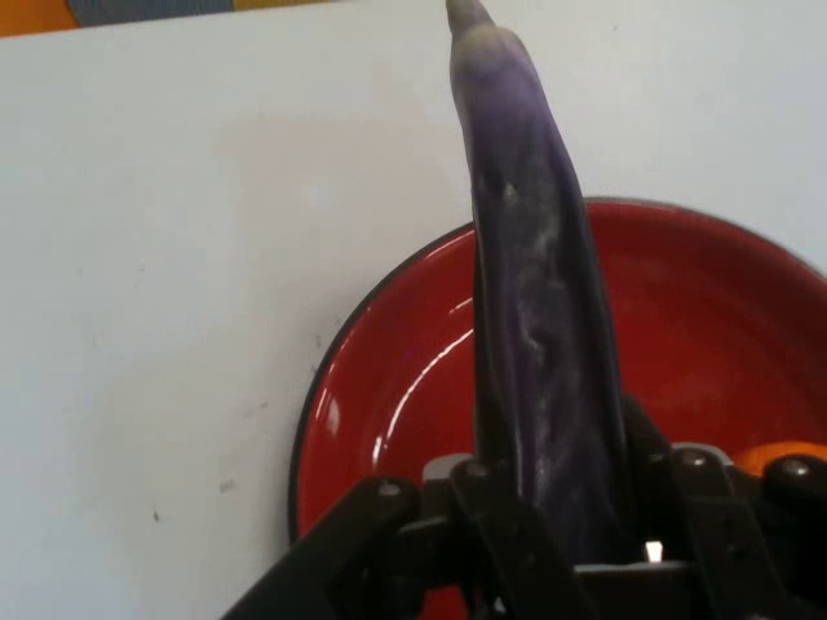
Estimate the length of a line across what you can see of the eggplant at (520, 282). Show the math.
Actual size ≈ 2.7 cm
Edge pixels: (475, 288), (600, 273)
Apparent size = √((600 − 475)² + (288 − 273)²) = 126 px
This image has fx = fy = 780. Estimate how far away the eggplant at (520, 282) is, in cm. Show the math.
Depth = focal length × actual size ÷ apparent size = 780 × 2.7 ÷ 126 = 16.7 cm
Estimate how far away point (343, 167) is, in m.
0.402
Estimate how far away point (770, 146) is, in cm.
40.1
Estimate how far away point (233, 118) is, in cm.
41.9
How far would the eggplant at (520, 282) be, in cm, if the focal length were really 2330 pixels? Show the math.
Depth = focal length × actual size ÷ apparent size = 2330 × 2.7 ÷ 126 = 49.9 cm
